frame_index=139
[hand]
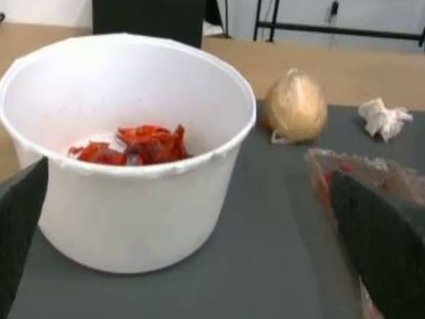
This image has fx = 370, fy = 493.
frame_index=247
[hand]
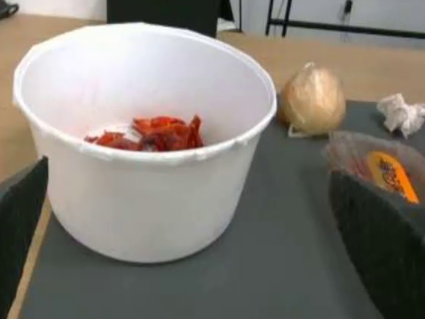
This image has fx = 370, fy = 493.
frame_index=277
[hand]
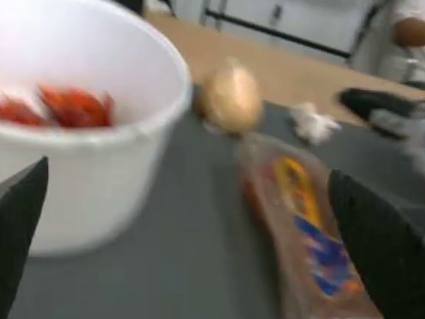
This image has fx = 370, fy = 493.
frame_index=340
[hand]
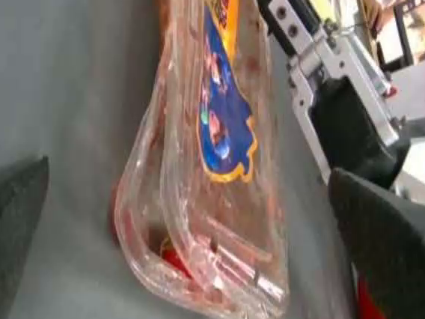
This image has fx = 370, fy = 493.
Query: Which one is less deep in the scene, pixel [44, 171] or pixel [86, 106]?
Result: pixel [44, 171]
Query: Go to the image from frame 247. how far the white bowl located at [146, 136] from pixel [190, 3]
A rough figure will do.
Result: approximately 320 mm
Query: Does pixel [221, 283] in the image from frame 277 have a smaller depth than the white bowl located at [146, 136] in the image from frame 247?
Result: yes
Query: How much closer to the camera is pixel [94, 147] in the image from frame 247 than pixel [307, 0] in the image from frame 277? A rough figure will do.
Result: 3071 mm
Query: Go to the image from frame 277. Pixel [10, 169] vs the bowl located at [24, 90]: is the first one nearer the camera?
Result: yes
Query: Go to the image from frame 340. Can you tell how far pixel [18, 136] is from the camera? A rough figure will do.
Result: approximately 115 mm
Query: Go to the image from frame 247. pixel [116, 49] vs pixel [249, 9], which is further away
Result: pixel [249, 9]
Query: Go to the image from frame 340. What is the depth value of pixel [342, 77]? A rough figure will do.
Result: approximately 207 mm
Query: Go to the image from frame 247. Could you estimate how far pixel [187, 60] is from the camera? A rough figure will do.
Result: approximately 411 mm
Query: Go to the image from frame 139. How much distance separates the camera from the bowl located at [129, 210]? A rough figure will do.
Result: approximately 247 mm
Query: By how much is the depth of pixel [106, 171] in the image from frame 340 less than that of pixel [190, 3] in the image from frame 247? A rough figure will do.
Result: 507 mm
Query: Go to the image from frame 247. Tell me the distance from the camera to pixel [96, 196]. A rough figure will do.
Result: approximately 246 mm
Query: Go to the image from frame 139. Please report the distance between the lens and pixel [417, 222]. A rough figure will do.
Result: approximately 95 mm
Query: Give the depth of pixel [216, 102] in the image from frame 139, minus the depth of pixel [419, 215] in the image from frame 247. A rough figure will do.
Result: 285 mm
